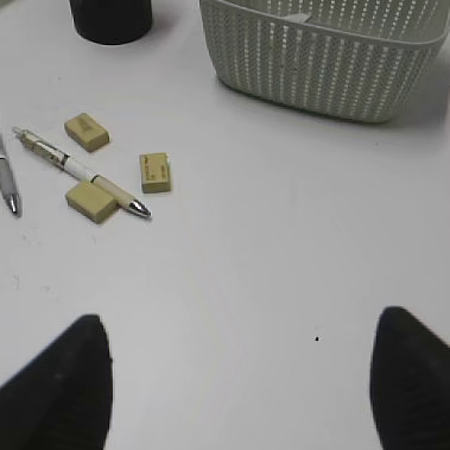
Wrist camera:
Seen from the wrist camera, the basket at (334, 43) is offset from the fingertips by 7.4 cm right.
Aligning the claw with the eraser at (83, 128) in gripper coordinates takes 12.5 cm left and 4.5 cm down.
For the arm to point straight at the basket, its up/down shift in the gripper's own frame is 2.2 cm up.
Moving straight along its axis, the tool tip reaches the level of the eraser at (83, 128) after 37.2 cm.
